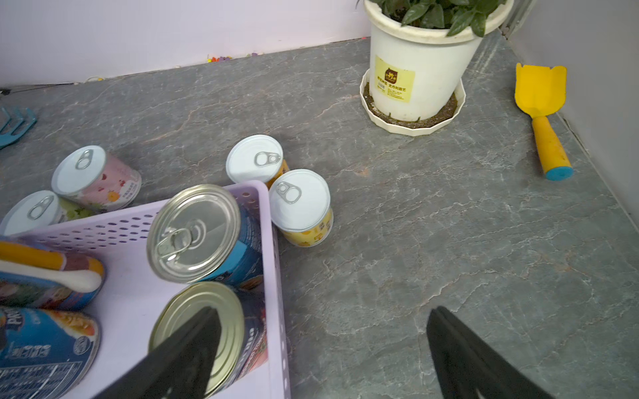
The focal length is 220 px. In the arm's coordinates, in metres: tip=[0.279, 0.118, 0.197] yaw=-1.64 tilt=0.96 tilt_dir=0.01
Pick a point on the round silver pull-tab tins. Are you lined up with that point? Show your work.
Round silver pull-tab tins: at (193, 231)
Where the gripper would land if lowered straight down: (338, 322)
Offset right in the image ≈ -0.124 m
Offset up in the image ≈ 0.066 m
Image right, in the arm's axes = (cos(yaw), sin(yaw)) = (cos(-1.64), sin(-1.64)) = (-0.069, -0.998)
Image up, in the arm's axes = (-sin(yaw), cos(yaw)) = (0.998, -0.069)
Move = offset right × image right + offset up × image up = -0.124 × (-0.069, -0.998) + 0.066 × (0.998, -0.069) = (0.074, 0.119) m
New position = tip + move = (0.279, 0.118) + (0.074, 0.119) = (0.353, 0.237) m
Length of the move = √(0.074² + 0.119²) = 0.140 m
Lined up (within 0.02 m)? 0.140 ≥ 0.02, so no
